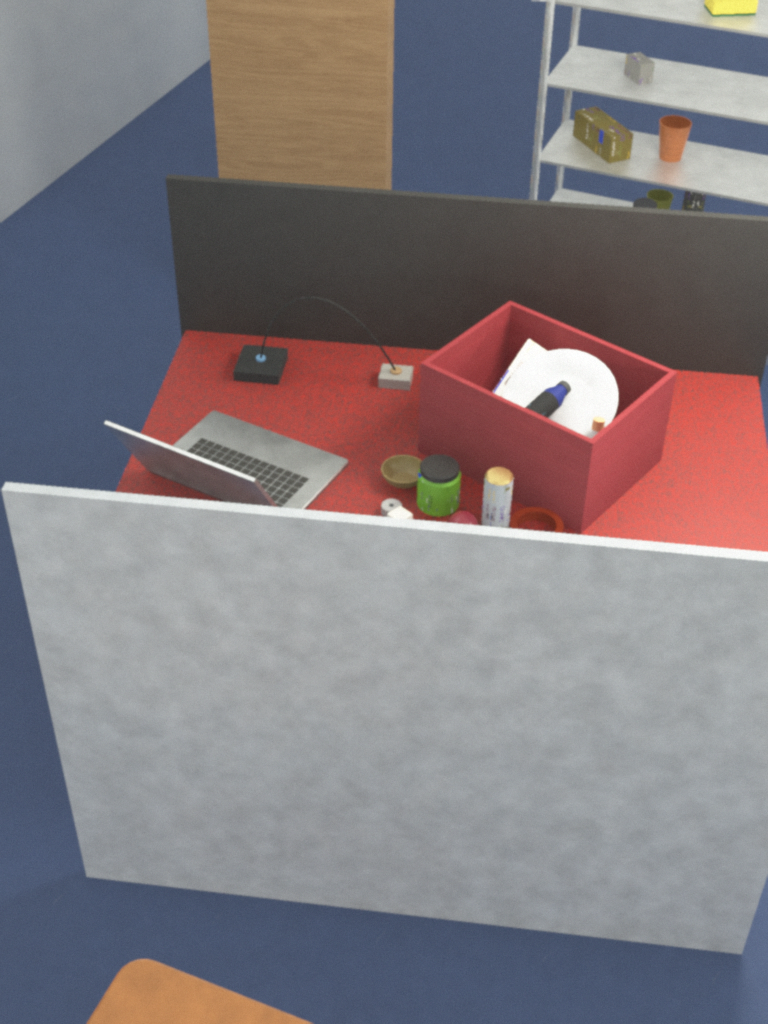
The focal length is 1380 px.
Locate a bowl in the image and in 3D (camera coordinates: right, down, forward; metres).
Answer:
[401, 471], at (0.035, -0.082, 2.792)

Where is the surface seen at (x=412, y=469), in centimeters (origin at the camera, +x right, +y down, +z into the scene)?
(5.8, -8.6, 279.0)

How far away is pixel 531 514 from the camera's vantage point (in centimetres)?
267.8

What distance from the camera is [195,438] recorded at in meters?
2.856

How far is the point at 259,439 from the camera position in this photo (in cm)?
285.6

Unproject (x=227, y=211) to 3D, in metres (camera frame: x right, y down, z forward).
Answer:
(-0.337, -0.647, 2.971)

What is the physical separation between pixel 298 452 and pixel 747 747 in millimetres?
1067

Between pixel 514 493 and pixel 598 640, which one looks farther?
pixel 514 493

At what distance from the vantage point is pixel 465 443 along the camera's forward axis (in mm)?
2743

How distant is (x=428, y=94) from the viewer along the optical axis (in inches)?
225.93

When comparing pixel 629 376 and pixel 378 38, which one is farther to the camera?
pixel 378 38

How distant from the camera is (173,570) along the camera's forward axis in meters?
2.224

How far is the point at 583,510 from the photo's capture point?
103.21 inches

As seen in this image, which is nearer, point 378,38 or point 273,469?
point 273,469

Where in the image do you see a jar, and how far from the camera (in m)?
(438, 485), 2.640 m

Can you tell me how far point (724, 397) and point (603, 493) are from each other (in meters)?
0.515

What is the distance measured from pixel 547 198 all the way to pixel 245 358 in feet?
7.706

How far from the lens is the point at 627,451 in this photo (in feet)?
8.753

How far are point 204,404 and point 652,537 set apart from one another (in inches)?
39.16
